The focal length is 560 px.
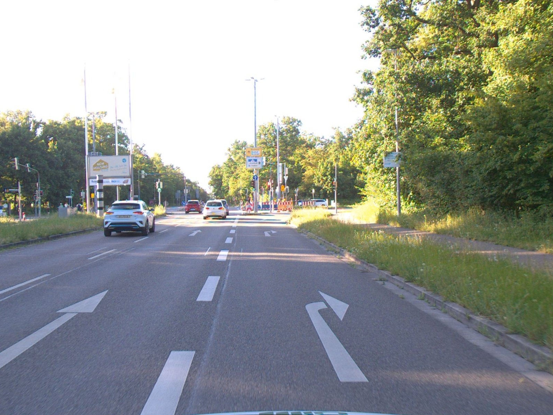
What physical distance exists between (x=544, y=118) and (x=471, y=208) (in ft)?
15.6

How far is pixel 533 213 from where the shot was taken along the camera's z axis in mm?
17947

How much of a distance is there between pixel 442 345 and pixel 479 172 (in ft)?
47.4

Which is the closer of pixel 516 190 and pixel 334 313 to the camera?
pixel 334 313

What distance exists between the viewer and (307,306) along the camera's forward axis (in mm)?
8333

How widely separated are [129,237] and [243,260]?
10868mm

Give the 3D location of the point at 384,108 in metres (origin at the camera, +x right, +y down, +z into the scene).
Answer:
(5.45, -4.76, 28.08)

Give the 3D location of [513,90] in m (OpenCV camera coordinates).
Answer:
(9.25, -4.34, 21.81)

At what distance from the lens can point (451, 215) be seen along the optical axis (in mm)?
23618

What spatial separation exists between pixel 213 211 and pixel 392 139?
63.4ft

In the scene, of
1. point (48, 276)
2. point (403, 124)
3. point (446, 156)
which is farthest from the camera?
point (403, 124)

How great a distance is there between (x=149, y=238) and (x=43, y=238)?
4.05 m

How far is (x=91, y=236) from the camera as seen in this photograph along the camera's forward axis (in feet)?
81.9

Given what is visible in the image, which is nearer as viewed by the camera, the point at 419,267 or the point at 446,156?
the point at 419,267

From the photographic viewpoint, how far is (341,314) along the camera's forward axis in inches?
309

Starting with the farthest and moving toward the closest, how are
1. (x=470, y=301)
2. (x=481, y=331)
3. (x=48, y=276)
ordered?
(x=48, y=276)
(x=470, y=301)
(x=481, y=331)

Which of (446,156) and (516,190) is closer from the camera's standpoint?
(516,190)

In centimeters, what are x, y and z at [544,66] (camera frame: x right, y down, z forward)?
(890, -447, 1854)

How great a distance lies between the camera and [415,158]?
23.7 m

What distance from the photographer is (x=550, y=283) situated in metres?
7.59

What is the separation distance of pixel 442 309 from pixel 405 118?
2441 centimetres

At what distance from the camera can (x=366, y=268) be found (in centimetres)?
1338

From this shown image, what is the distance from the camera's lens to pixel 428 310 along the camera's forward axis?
825cm
